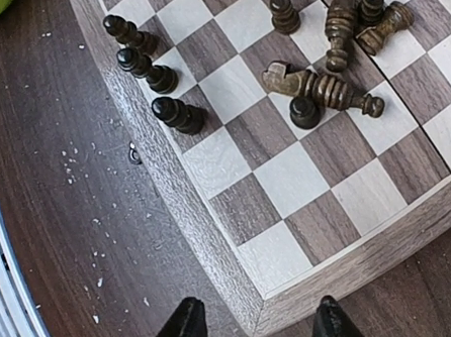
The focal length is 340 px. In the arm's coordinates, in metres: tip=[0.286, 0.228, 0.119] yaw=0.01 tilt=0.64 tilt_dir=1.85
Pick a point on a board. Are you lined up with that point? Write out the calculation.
Board: at (293, 216)
Going straight down, the gripper lands at: (289, 261)
Error right in the picture ≈ 0.003 m
Error up in the picture ≈ 0.024 m
Picture right, in the arm's axes = (cos(yaw), sin(yaw)) = (cos(0.01), sin(0.01)) = (1.000, 0.010)
Picture up, in the arm's axes = (-sin(yaw), cos(yaw)) = (-0.010, 1.000)
Move = error right × picture right + error up × picture up = 0.003 × (1.000, 0.010) + 0.024 × (-0.010, 1.000) = (0.003, 0.024) m
New position = tip + move = (0.286, 0.228) + (0.003, 0.024) = (0.289, 0.252) m
Length of the move = √(0.003² + 0.024²) = 0.024 m
Lined up (within 0.02 m)? 0.024 ≥ 0.02, so no
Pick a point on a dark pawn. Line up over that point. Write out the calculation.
Dark pawn: at (181, 116)
Going straight down, the gripper lands at: (289, 261)
Error right in the picture ≈ -0.048 m
Error up in the picture ≈ 0.075 m
Picture right, in the arm's axes = (cos(yaw), sin(yaw)) = (cos(0.01), sin(0.01)) = (1.000, 0.010)
Picture up, in the arm's axes = (-sin(yaw), cos(yaw)) = (-0.010, 1.000)
Move = error right × picture right + error up × picture up = -0.048 × (1.000, 0.010) + 0.075 × (-0.010, 1.000) = (-0.049, 0.075) m
New position = tip + move = (0.286, 0.228) + (-0.049, 0.075) = (0.237, 0.303) m
Length of the move = √((-0.049)² + 0.075²) = 0.090 m
Lined up to begin with (within 0.02 m)? 0.090 ≥ 0.02, so no
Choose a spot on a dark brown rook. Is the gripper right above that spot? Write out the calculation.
Dark brown rook: at (396, 17)
Going straight down, the gripper lands at: (289, 261)
Error right in the picture ≈ 0.065 m
Error up in the picture ≈ 0.123 m
Picture right, in the arm's axes = (cos(yaw), sin(yaw)) = (cos(0.01), sin(0.01)) = (1.000, 0.010)
Picture up, in the arm's axes = (-sin(yaw), cos(yaw)) = (-0.010, 1.000)
Move = error right × picture right + error up × picture up = 0.065 × (1.000, 0.010) + 0.123 × (-0.010, 1.000) = (0.064, 0.124) m
New position = tip + move = (0.286, 0.228) + (0.064, 0.124) = (0.350, 0.352) m
Length of the move = √(0.064² + 0.124²) = 0.140 m
Lined up (within 0.02 m)? 0.140 ≥ 0.02, so no
